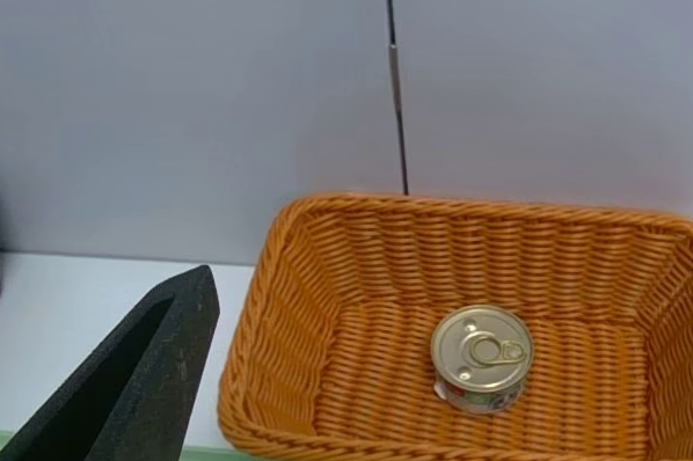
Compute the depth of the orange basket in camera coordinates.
0.495 meters

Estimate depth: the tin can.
0.494 meters

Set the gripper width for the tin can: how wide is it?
0.063 meters

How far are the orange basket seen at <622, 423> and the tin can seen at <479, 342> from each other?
0.109 meters

